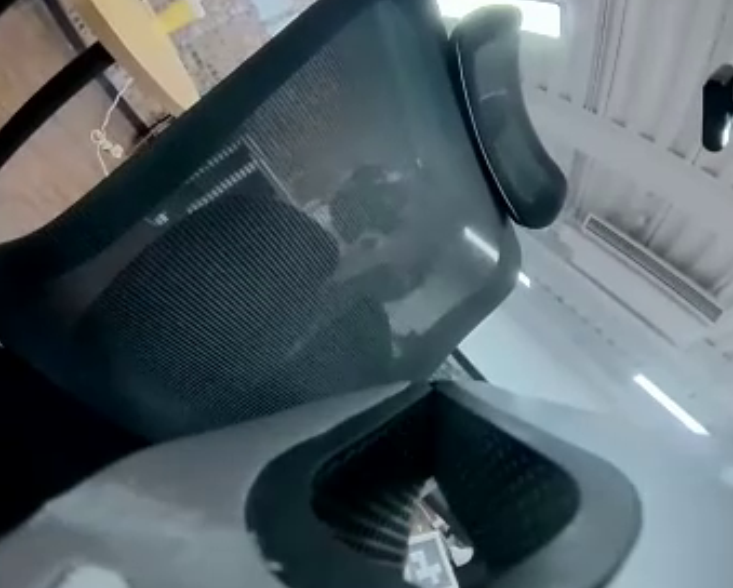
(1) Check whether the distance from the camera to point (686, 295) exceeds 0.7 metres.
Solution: yes
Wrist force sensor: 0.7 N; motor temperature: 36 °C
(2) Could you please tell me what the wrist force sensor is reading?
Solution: The wrist force sensor is reading 0.7 N.
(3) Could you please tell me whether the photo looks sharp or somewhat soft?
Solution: The photo looks somewhat soft, with fine details smeared.
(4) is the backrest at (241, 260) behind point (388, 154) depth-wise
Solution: no
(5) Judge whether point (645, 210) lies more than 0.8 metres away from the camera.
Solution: yes
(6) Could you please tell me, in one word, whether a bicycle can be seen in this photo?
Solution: No
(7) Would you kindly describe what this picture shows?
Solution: It is a tilted indoor view of a dark mesh chair back, with a pale ceiling and lights on the right and a dark-rimmed opening in a grey surface at the bottom.
